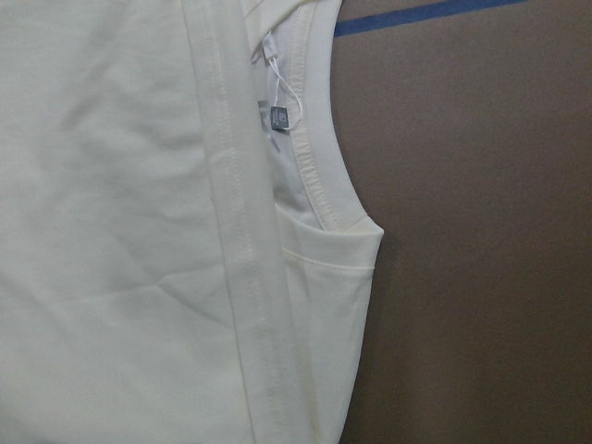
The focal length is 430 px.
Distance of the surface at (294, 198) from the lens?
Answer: roughly 26.6 centimetres
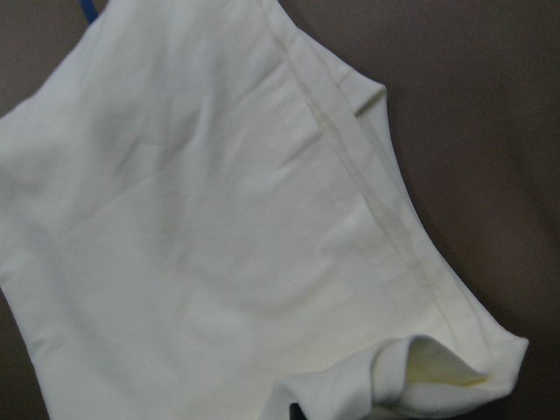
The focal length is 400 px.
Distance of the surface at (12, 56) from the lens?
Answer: roughly 31.8 centimetres
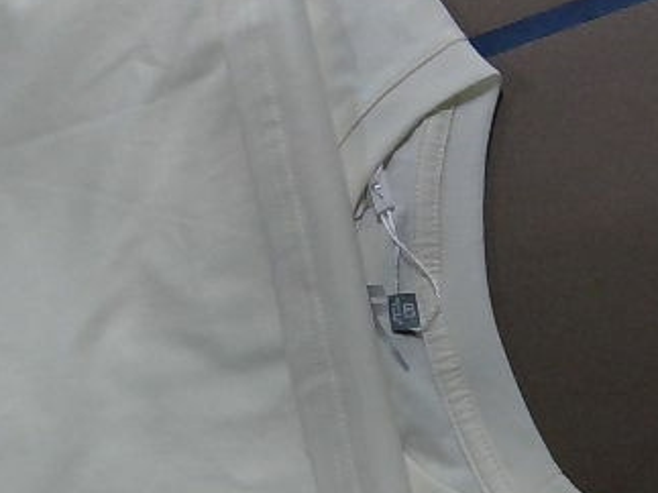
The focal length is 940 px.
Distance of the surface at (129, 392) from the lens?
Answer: roughly 40.4 centimetres
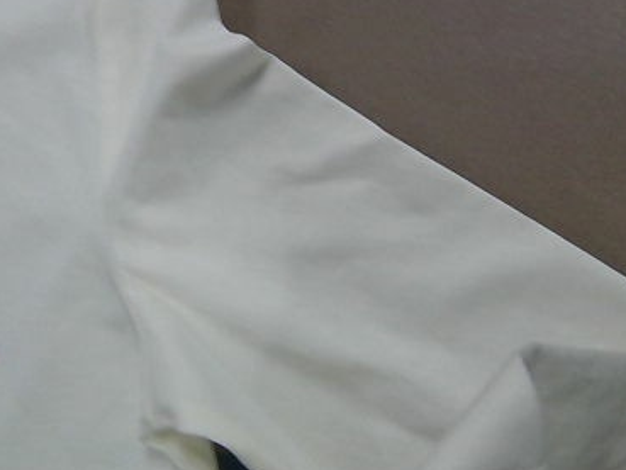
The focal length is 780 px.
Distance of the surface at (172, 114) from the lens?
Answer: roughly 32.3 centimetres
